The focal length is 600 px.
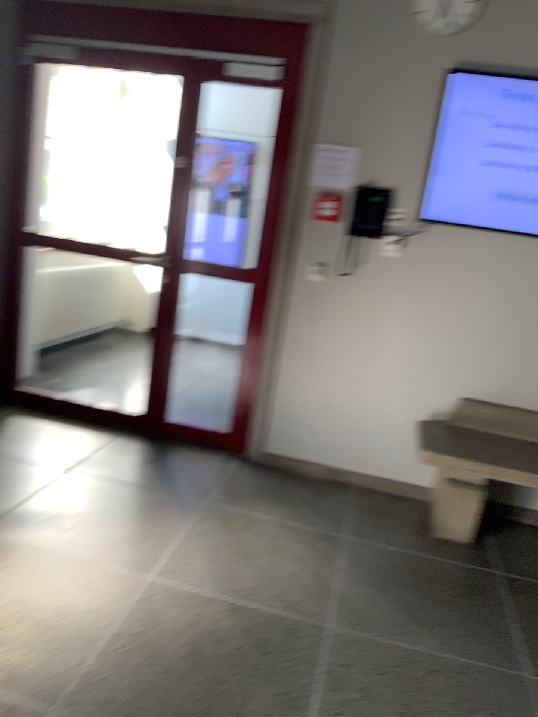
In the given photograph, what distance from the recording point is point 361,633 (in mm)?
2164

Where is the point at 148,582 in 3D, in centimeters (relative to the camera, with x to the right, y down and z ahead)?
(-46, 85, 226)

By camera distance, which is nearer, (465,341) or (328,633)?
(328,633)

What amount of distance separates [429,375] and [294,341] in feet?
2.47

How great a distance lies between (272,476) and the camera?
3404 mm

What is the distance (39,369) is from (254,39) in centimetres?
294

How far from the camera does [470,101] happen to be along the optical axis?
291 cm

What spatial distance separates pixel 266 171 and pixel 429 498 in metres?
1.98

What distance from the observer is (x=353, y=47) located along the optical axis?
303 centimetres

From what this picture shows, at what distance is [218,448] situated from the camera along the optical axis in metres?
3.63

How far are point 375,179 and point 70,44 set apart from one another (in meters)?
1.87

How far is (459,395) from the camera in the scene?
3.24 meters

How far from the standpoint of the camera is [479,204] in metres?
2.98

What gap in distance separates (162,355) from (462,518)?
1892mm

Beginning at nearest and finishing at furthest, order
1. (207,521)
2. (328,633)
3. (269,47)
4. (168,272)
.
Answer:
(328,633)
(207,521)
(269,47)
(168,272)

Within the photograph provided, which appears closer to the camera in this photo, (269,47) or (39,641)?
(39,641)

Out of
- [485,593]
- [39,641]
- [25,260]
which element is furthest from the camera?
[25,260]

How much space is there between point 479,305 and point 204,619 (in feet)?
6.71

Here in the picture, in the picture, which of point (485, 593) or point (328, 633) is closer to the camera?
point (328, 633)

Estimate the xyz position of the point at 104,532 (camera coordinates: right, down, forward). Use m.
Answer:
(-0.70, 0.74, 2.54)

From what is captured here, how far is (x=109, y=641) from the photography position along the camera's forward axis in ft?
6.35

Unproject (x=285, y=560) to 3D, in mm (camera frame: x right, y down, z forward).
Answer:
(66, 866, 2559)

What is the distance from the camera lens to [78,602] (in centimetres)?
209
